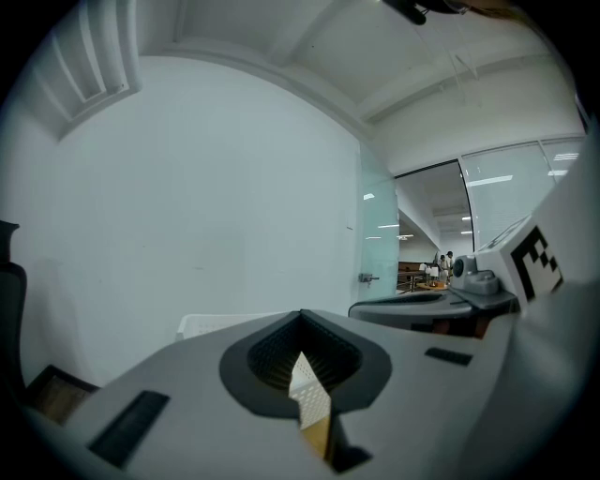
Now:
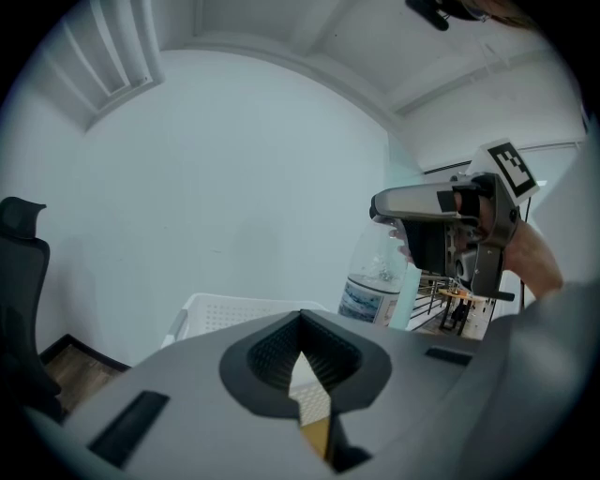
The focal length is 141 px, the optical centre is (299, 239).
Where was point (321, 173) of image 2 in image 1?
[297, 185]
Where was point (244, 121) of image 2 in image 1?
[220, 134]
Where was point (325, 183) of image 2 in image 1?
[302, 194]
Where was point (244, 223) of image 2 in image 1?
[224, 238]
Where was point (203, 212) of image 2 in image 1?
[183, 229]
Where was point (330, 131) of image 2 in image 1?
[304, 143]
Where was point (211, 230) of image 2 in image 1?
[191, 247]
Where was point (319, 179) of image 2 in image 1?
[295, 191]
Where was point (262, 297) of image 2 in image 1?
[248, 310]
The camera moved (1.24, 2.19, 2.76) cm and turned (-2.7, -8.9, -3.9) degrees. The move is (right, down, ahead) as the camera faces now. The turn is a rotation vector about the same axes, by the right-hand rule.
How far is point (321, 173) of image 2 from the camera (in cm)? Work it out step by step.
Same point in image 1: (297, 185)
Lens distortion: small
Corrected for the turn = (297, 185) rotated by (2.7, 8.9, 3.9) degrees = (323, 177)
Parallax in y = 177 − 173 = 4 px, too small to triangulate
Estimated depth ≈ 86.5 cm
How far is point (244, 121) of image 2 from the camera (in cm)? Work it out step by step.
Same point in image 1: (220, 134)
Lens distortion: too large to triangulate
Estimated depth ≈ 65.4 cm
